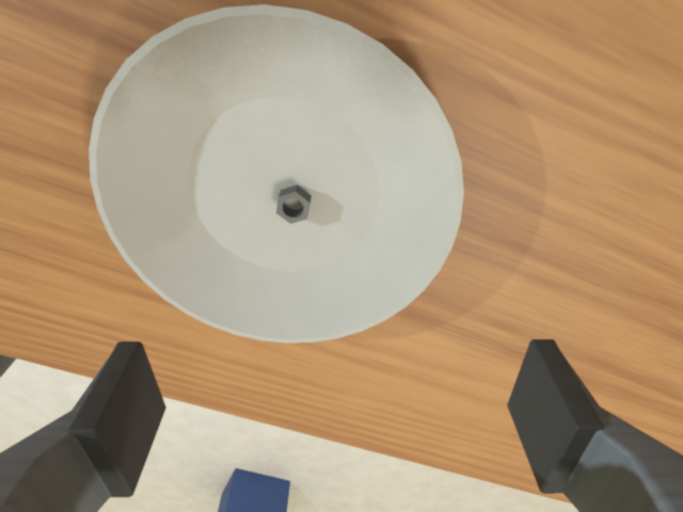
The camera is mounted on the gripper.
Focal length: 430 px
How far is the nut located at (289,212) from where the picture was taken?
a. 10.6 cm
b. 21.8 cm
b

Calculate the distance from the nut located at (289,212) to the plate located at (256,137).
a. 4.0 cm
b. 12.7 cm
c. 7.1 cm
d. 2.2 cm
a

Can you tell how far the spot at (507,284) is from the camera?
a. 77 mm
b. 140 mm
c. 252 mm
c

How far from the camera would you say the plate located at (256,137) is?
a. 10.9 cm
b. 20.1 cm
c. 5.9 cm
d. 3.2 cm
b

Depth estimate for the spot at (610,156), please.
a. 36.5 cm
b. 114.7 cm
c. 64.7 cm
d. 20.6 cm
d

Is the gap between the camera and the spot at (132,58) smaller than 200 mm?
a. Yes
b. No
a

